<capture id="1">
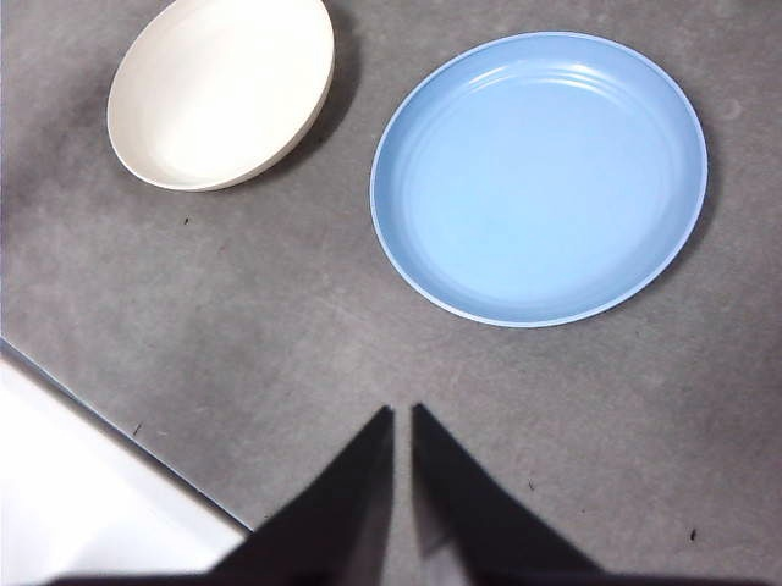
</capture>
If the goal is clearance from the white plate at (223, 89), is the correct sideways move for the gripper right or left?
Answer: Right.
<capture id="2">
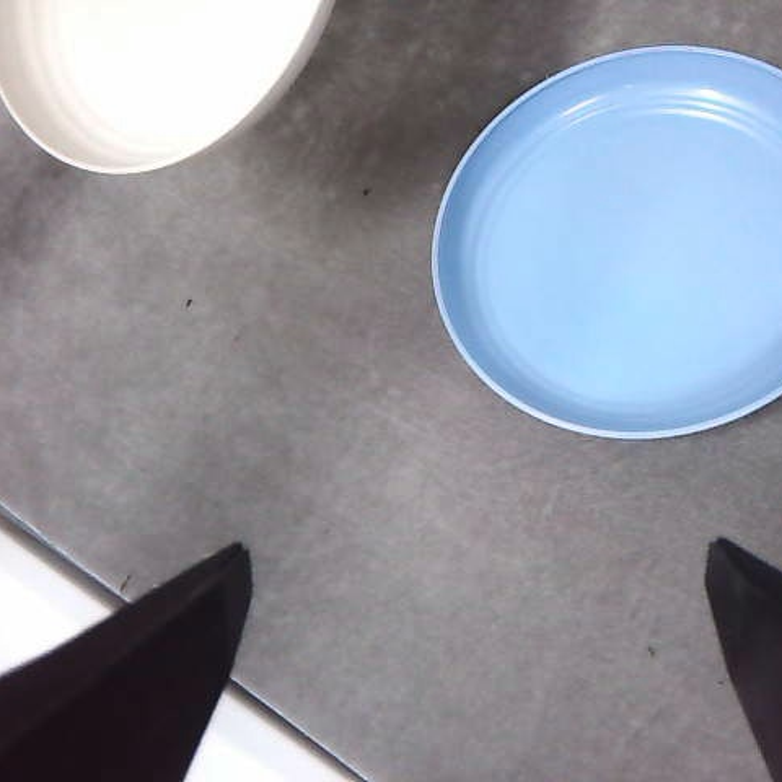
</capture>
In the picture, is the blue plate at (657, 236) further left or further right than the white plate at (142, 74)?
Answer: Right.
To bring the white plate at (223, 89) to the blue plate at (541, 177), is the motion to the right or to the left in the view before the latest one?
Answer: Right.
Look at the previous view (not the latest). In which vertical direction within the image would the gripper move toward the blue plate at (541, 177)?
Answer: Up.
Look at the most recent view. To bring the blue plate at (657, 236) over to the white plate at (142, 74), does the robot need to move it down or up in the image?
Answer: Up.
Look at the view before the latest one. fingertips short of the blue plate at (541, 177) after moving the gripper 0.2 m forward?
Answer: Yes.
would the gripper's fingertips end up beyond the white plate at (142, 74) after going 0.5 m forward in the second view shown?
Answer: Yes.
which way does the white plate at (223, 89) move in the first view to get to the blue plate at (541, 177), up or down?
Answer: Down.
